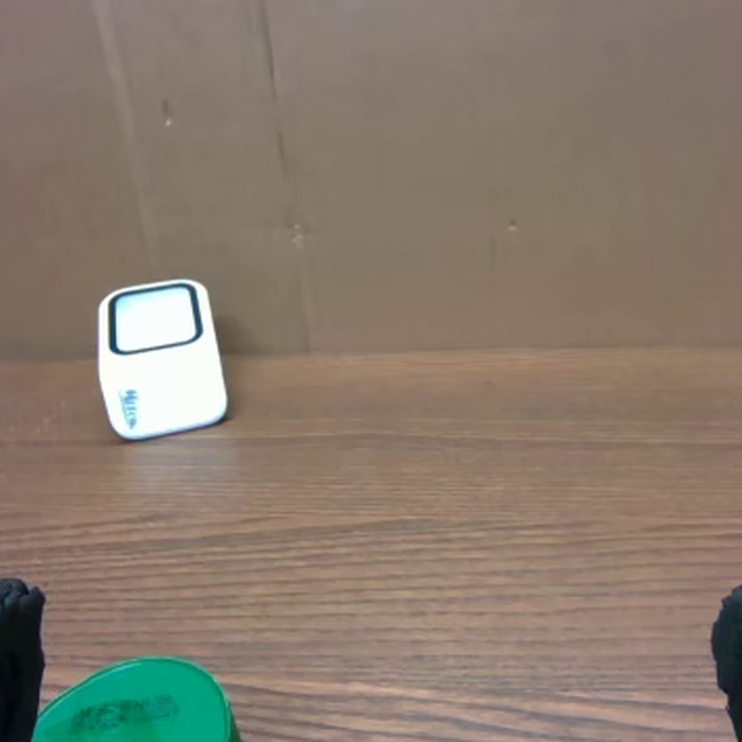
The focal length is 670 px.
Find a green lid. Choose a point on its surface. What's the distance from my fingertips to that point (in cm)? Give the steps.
Where the fingertips would meet: at (395, 617), depth ≈ 9.5 cm
Green lid: at (150, 703), depth ≈ 20.7 cm
Ahead = object depth - fingertip depth = 20.7 - 9.5 = 11.2 cm
Right of the fingertips ≈ -7.6 cm
Down from the fingertips ≈ 6.8 cm
Straight-line distance = √(ahead² + right² + down²) = √(11.2² + (-7.6)² + 6.8²) = 15.1 cm
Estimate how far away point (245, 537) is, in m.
0.407
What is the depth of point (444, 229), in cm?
58.7
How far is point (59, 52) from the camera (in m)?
0.569
